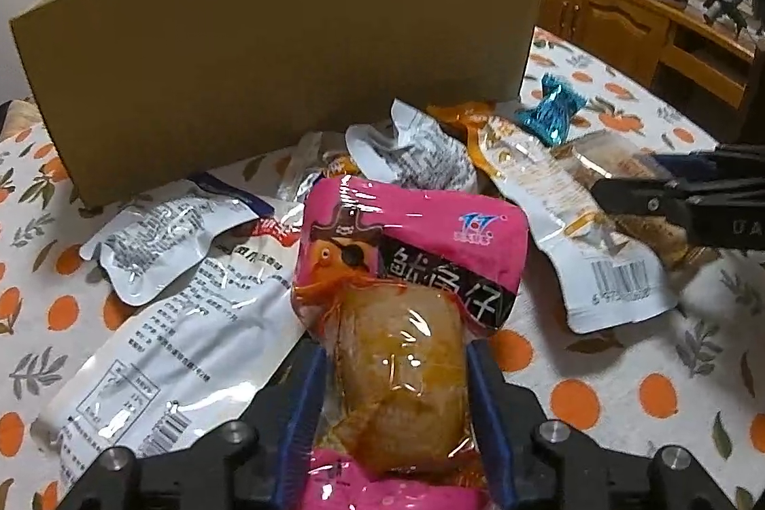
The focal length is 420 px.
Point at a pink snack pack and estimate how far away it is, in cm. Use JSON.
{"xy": [462, 244], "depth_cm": 12.2}
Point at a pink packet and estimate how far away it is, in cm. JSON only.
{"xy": [345, 505], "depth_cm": 8.1}
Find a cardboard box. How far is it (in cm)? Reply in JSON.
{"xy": [198, 51], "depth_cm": 16.7}
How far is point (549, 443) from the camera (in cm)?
7.0
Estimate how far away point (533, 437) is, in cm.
7.3
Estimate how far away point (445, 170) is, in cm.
18.9
